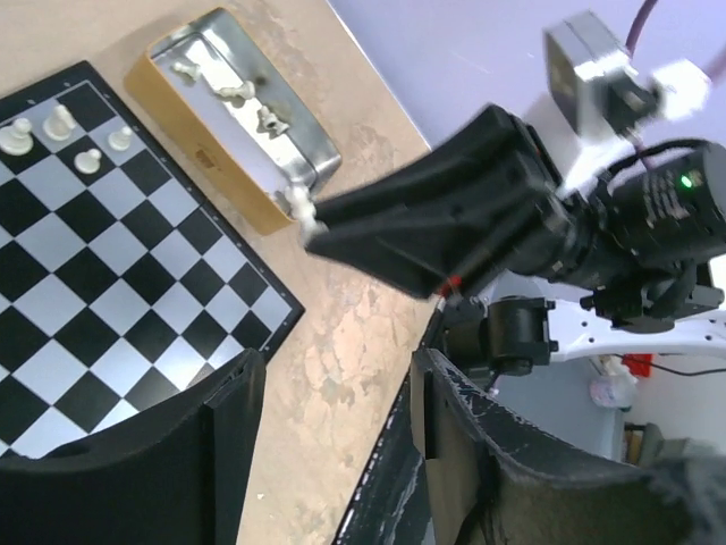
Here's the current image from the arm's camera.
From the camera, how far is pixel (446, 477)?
9.6 cm
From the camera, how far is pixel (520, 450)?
7.3 cm
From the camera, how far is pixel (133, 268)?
37.9 cm
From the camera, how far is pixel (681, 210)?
25.3 cm
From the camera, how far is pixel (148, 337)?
37.5 cm
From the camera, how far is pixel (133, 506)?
6.2 cm
